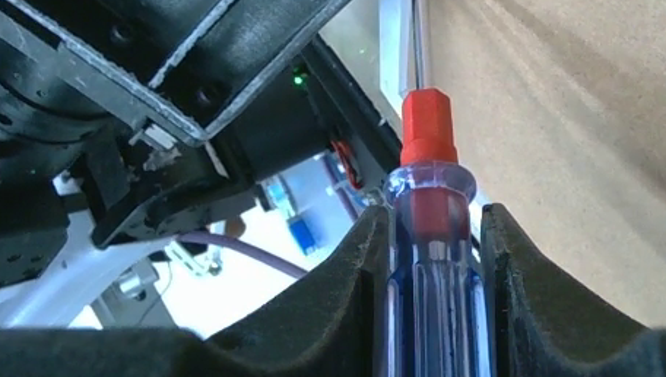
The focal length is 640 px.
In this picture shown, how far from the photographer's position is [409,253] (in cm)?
13.0

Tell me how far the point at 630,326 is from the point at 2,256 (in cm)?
29.4

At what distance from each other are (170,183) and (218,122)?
0.157 meters

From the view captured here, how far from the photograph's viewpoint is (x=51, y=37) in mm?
194

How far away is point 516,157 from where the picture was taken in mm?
197

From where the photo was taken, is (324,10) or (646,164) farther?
(324,10)

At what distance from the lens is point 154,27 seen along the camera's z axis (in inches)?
7.71

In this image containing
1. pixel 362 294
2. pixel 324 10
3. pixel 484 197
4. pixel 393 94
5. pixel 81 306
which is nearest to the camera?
pixel 362 294

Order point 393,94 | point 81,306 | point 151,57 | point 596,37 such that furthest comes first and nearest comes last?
point 81,306
point 393,94
point 151,57
point 596,37

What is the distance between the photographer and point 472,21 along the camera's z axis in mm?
180

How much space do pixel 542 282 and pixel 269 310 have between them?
1.55 inches

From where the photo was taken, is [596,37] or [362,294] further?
[596,37]

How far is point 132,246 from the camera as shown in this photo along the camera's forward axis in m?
0.410

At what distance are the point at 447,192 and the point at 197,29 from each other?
0.095 m

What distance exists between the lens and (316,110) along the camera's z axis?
15.74 inches

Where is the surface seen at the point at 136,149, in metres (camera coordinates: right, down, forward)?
(-0.103, -0.021, 0.361)

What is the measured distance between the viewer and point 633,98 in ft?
0.416

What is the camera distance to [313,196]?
0.763 meters

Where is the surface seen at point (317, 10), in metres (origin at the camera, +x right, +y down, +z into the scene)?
(-0.004, -0.050, 0.178)

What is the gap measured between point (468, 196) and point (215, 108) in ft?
0.321

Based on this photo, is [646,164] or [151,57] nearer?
[646,164]

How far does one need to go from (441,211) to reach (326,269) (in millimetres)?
40

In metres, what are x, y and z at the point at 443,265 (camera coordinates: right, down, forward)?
(0.022, 0.015, 0.126)
